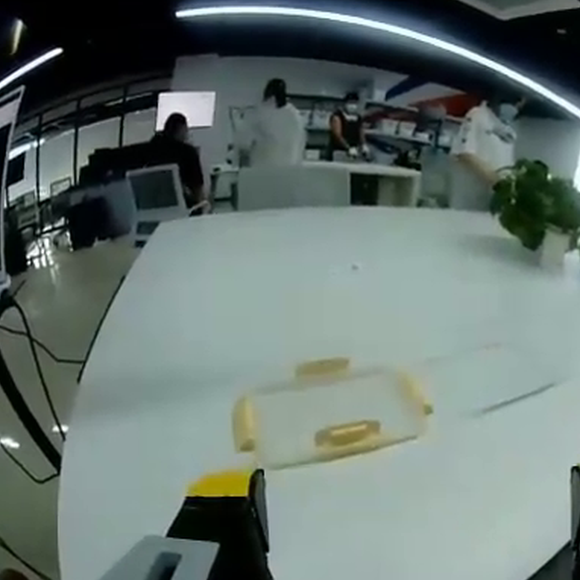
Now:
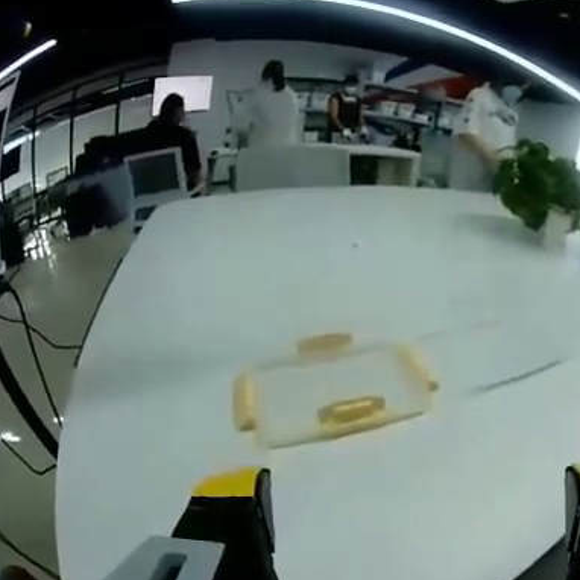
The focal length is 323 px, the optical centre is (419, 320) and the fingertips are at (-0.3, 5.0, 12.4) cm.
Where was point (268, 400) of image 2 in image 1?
[267, 422]
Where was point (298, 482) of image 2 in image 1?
[296, 501]
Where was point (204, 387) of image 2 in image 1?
[204, 408]
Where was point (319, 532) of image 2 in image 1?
[316, 549]
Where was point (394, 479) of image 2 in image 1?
[388, 500]
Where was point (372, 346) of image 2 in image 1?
[370, 371]
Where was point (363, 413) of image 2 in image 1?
[359, 437]
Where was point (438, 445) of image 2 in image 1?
[433, 467]
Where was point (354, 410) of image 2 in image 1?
[350, 434]
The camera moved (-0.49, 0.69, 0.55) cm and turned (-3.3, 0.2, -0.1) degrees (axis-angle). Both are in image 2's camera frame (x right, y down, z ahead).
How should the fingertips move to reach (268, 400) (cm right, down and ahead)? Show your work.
In image 1: (267, 422)
Lens distortion: too large to triangulate
Depth by eye ≈ 28.3 cm
Right of the camera ≈ -14.8 cm
Down from the camera ≈ 7.8 cm
Offset = (right, down, depth) − fingertips = (-14.8, 7.8, 28.3) − (-0.3, 5.0, 12.4) = (-14.5, 2.8, 15.9) cm
Between the fingers? no
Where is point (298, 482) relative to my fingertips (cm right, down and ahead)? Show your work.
In image 1: (296, 501)
Lens distortion: too large to triangulate
Depth by eye ≈ 22.2 cm
Right of the camera ≈ -9.7 cm
Down from the camera ≈ 13.0 cm
Offset = (right, down, depth) − fingertips = (-9.7, 13.0, 22.2) − (-0.3, 5.0, 12.4) = (-9.4, 8.0, 9.8) cm
Between the fingers? no
